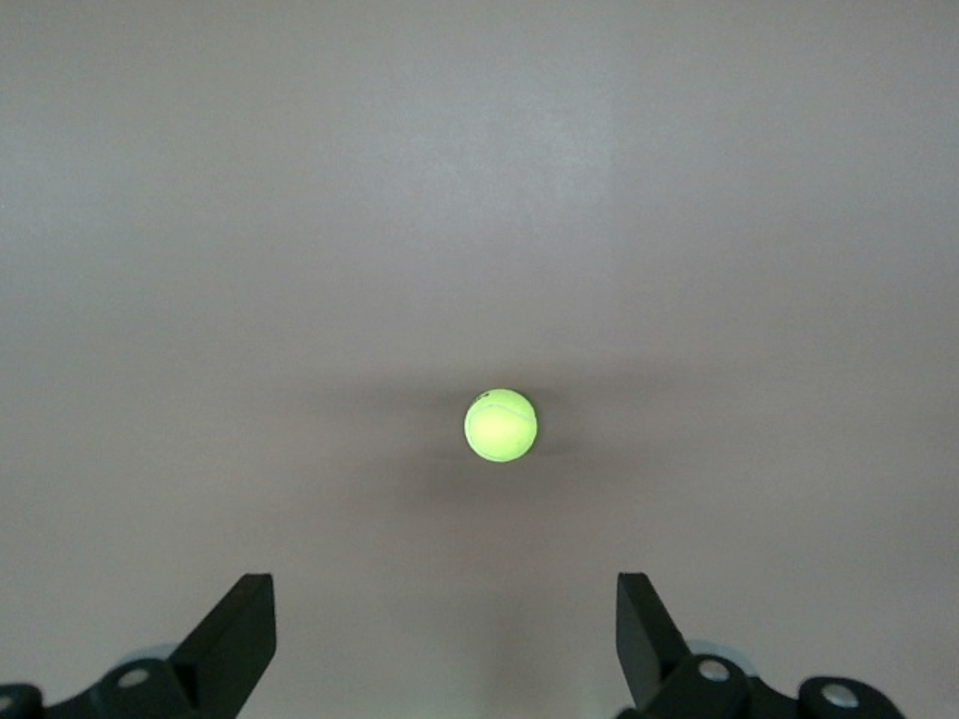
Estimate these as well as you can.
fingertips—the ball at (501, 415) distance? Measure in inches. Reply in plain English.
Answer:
The distance from the fingertips to the ball at (501, 415) is 13.5in.
